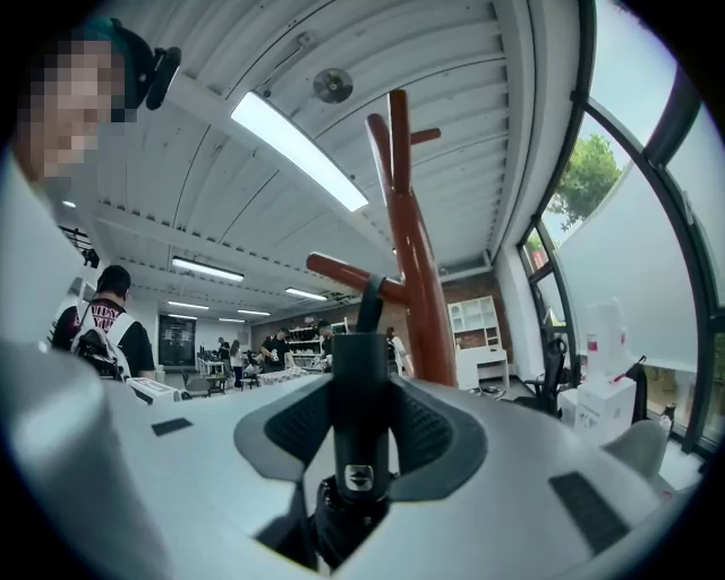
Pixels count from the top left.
The coat rack or the surface at (357, 219), farther from camera?

The surface at (357, 219).

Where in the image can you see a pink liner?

Pink liner not visible.

I'd like to know which is nearer the camera: the surface at (335, 175) or the surface at (503, 355).

The surface at (335, 175).

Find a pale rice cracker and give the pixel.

No pale rice cracker visible.

